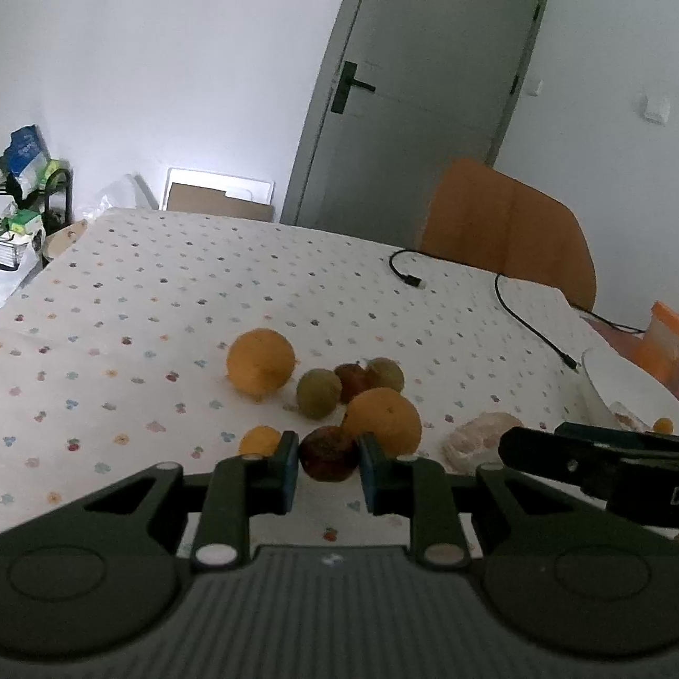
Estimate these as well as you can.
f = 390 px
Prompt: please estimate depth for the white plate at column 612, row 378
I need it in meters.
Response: 0.337 m

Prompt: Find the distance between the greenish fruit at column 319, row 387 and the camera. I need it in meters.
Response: 0.211 m

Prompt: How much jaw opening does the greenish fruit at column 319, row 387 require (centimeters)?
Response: 2.4 cm

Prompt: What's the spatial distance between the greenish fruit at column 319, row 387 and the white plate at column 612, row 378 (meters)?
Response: 0.330 m

